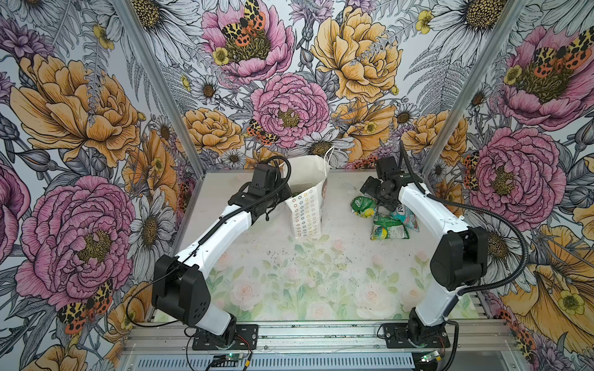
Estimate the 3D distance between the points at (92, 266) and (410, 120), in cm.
124.3
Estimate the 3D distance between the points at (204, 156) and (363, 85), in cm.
83.5
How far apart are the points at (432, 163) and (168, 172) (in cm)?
125.3
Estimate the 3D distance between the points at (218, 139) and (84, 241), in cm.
66.6
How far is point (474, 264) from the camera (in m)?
0.504
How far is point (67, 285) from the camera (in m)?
0.564
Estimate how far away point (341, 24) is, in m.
0.786
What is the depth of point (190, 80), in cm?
91.2
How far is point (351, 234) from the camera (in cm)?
100.6
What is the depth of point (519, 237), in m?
0.454
